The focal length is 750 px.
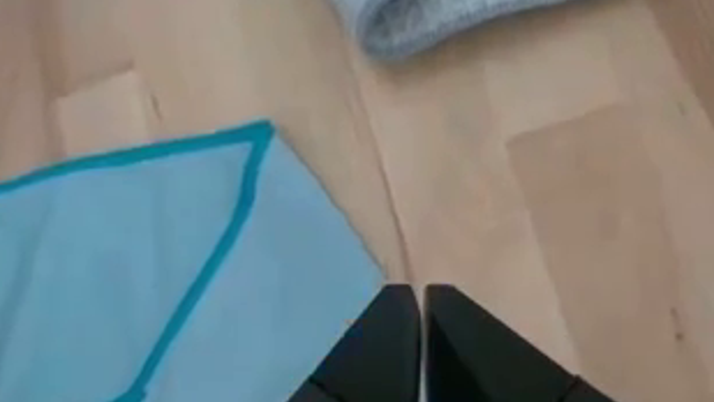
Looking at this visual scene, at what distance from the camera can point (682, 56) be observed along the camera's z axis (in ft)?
0.879

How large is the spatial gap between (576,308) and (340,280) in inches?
3.33

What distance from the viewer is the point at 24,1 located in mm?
350

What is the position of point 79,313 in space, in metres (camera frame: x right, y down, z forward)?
(-0.113, 0.046, 0.306)

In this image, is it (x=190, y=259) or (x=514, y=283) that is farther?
(x=190, y=259)

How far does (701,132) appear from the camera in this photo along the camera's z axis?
261 millimetres

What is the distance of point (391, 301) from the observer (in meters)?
0.100

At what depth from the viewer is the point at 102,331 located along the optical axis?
0.301 m

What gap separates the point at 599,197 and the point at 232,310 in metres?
0.142

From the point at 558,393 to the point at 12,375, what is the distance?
289mm

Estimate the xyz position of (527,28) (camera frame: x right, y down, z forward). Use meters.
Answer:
(0.065, -0.066, 0.285)

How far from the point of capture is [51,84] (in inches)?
13.20

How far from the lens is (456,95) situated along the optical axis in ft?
0.938

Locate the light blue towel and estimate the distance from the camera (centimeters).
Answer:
(40, 319), 31.0 centimeters

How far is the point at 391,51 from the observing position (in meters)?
0.290

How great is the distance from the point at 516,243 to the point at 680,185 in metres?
0.060

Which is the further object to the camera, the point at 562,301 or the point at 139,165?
the point at 139,165
